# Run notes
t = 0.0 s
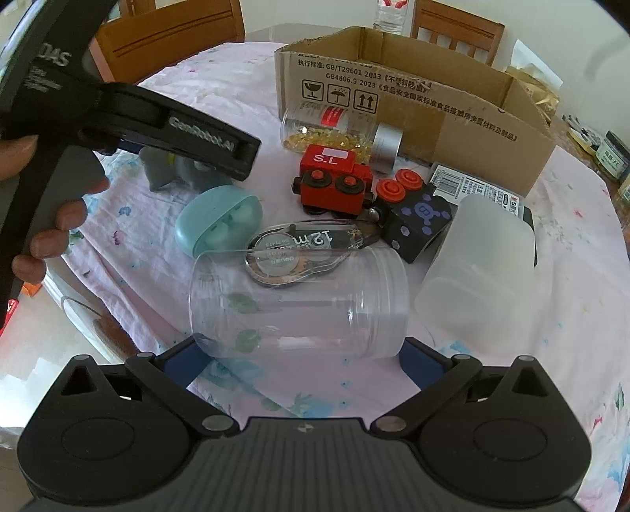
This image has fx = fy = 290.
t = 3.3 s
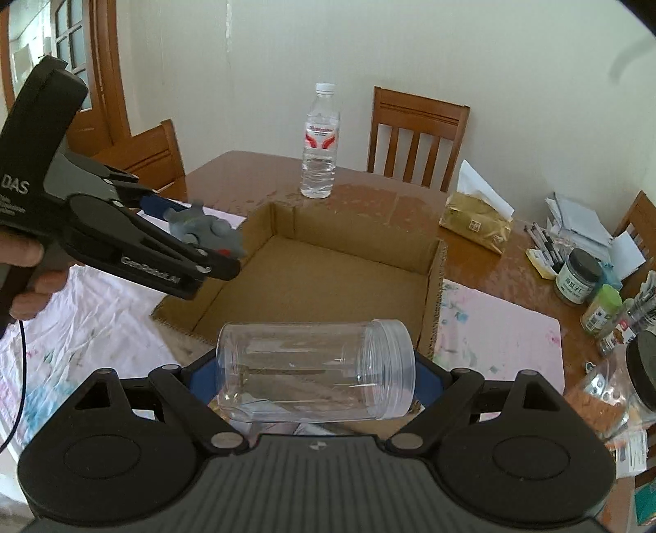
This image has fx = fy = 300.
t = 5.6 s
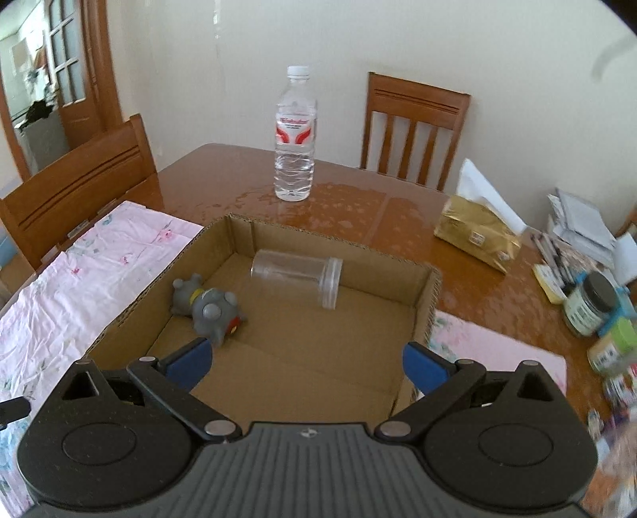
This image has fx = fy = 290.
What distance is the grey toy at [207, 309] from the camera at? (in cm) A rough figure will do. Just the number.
26
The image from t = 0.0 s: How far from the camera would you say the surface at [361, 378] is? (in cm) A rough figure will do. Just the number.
14
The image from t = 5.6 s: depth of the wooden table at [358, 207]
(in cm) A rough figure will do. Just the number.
48
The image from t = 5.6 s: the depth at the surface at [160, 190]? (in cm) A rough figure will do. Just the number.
53
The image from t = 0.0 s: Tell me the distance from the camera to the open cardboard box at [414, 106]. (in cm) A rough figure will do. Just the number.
20
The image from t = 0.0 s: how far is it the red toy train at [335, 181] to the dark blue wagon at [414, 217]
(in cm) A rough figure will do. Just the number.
5
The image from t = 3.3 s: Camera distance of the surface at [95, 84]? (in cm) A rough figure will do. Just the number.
130
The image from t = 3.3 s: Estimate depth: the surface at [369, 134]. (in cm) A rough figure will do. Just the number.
122
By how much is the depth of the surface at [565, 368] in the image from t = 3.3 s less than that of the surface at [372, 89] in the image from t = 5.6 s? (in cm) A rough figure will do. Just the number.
63
